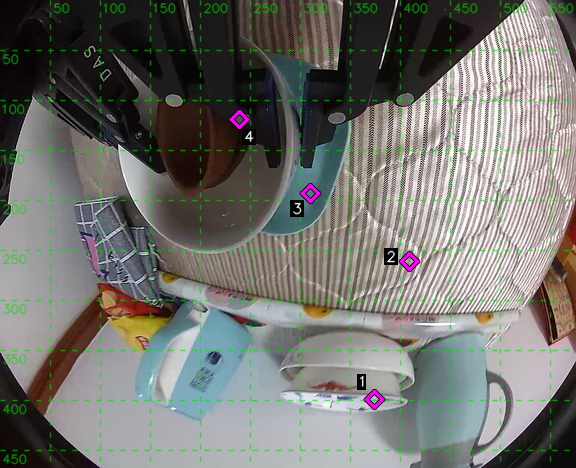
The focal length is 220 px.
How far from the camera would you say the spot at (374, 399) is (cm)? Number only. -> 24.8
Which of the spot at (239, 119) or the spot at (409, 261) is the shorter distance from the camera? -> spot at (239, 119)
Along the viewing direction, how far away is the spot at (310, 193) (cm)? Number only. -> 18.2
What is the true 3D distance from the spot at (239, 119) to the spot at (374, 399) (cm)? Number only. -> 40.3
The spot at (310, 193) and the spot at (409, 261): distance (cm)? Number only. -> 13.1
